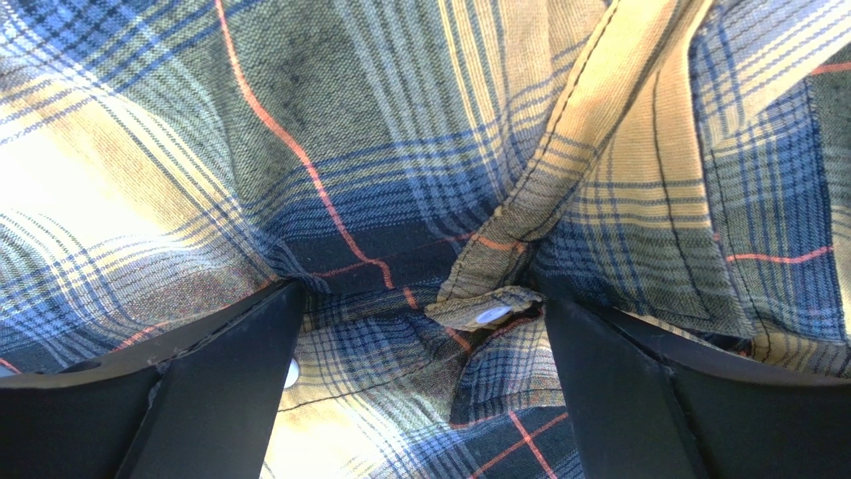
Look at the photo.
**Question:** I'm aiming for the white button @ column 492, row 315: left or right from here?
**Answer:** right

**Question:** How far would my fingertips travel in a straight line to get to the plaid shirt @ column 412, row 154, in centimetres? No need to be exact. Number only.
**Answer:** 6

